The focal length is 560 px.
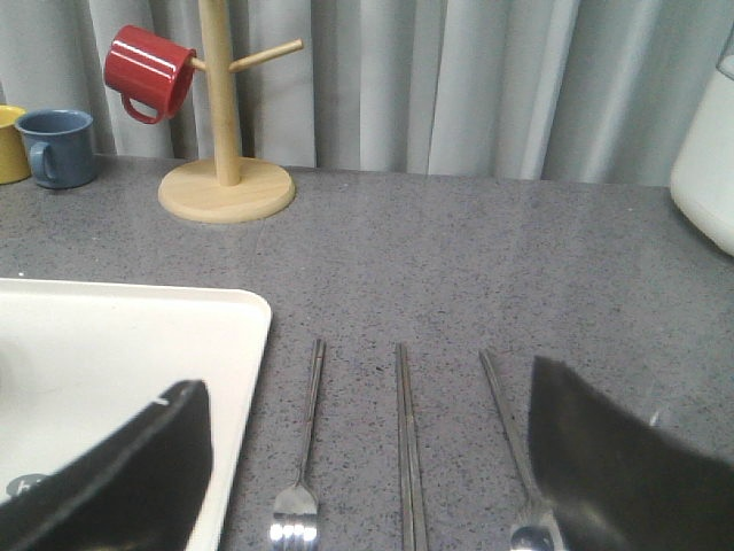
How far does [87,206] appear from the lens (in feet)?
1.976

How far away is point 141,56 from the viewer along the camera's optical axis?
1.783ft

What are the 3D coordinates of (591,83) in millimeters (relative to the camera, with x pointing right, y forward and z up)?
(271, 677, 213)

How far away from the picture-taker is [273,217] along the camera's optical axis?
608 millimetres

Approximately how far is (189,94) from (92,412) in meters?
0.434

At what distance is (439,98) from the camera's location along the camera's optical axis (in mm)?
668

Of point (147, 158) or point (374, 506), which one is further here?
point (147, 158)

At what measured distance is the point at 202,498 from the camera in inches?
4.36

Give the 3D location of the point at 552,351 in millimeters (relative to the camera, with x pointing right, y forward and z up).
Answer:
(150, 451, -71)

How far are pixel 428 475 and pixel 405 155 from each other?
46.0 cm

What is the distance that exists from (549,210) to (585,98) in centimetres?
15.1

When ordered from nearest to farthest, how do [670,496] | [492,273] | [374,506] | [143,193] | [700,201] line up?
[670,496] → [374,506] → [492,273] → [700,201] → [143,193]

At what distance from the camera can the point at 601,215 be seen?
65.0 centimetres

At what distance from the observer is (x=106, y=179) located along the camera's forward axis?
655 mm

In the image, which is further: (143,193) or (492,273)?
(143,193)

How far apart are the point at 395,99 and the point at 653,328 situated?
377 mm

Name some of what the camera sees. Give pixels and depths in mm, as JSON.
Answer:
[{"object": "fork", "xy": [304, 442], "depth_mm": 364}, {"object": "white vessel", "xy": [705, 160], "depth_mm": 576}, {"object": "spoon", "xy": [514, 449], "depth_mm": 369}, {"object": "chopsticks", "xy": [405, 442], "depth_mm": 368}]

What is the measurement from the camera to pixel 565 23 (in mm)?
618
